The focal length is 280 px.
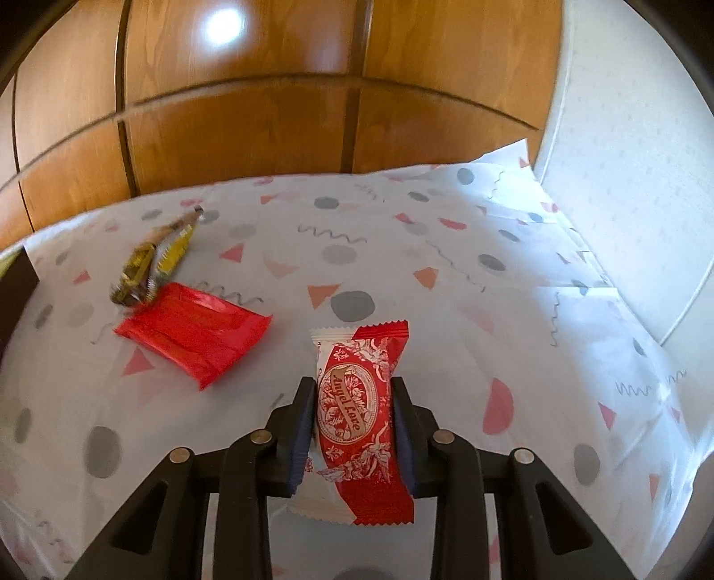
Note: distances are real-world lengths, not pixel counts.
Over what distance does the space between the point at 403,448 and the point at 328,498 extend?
37mm

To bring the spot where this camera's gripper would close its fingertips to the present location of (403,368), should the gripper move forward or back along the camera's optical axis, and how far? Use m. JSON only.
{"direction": "forward", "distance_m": 0.025}

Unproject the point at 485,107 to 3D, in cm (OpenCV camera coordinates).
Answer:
(23.0, -34.9, 32.8)

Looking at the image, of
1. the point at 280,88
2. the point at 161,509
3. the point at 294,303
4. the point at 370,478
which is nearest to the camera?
the point at 161,509

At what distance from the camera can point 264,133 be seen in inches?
13.21

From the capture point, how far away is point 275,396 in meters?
0.133

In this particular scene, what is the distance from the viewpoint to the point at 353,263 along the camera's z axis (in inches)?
8.74

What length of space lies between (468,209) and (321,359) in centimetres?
34.0

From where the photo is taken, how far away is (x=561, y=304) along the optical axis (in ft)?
0.716

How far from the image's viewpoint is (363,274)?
0.214 metres

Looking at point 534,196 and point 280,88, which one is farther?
point 534,196

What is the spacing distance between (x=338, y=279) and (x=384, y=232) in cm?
9.2

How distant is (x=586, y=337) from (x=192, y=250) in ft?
1.249

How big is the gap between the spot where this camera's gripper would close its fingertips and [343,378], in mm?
23

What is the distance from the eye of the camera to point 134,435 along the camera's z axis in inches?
3.93

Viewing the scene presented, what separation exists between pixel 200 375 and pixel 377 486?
9.9cm

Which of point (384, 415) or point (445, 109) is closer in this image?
point (384, 415)

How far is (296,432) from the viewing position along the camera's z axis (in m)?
0.080

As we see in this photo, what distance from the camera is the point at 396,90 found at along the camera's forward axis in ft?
1.020

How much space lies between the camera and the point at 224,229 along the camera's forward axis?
0.804ft

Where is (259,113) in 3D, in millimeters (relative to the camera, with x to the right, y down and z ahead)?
(-136, -292, 311)

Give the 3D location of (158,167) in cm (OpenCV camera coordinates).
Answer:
(-32.1, -24.0, 32.4)

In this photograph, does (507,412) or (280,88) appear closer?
(507,412)

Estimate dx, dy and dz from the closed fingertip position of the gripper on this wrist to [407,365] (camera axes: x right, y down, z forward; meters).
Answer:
(0.032, -0.005, 0.027)

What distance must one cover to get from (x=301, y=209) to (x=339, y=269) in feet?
0.384

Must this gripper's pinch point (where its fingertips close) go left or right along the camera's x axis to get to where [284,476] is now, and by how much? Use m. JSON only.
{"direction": "left", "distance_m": 0.020}

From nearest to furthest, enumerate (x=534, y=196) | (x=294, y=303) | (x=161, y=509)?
(x=161, y=509) < (x=294, y=303) < (x=534, y=196)
